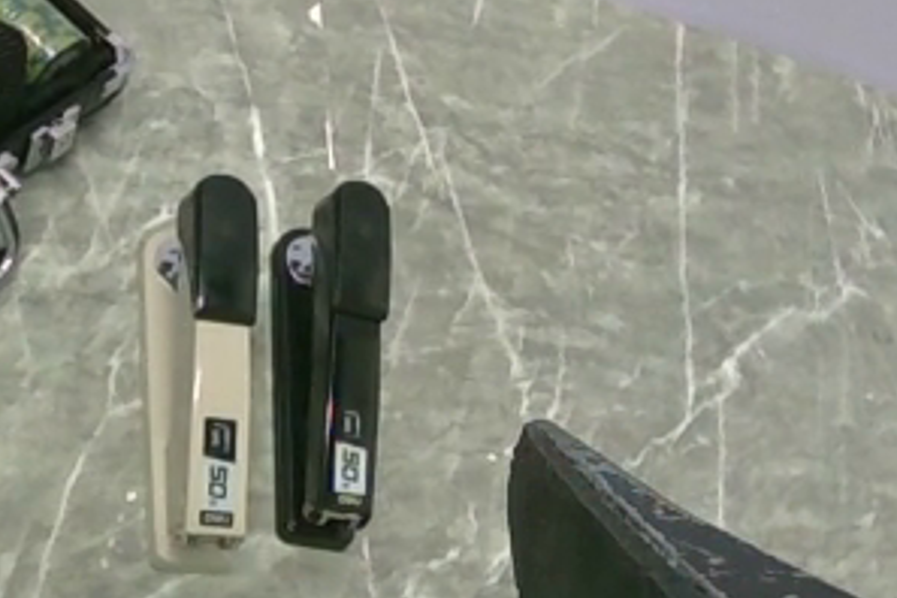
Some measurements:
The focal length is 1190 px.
Input: Can u tell how long the stapler @ (330, 267) is
Output: Best guess, 14.7 cm.
